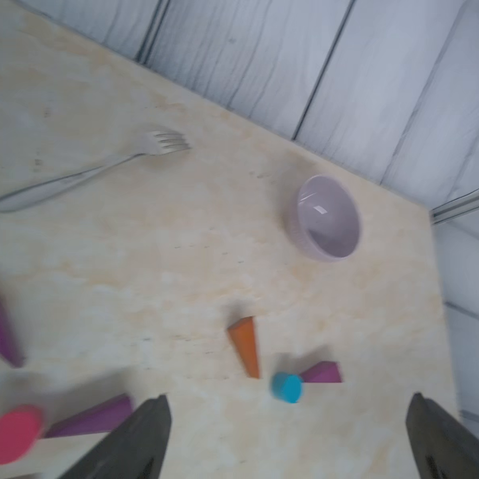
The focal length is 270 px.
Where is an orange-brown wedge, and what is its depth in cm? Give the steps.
Location: (243, 328)
Opposite edges: (240, 320), (245, 370)
Apparent span = sqrt((245 - 240)^2 + (370 - 320)^2) = 50 px
Physical span ≈ 5.4 cm
Distance from the camera = focal length * physical span / apparent span = 270 * 5.4 / 50 = 29.2 cm
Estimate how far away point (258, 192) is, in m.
0.378
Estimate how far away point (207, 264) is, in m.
0.314
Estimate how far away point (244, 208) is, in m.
0.358
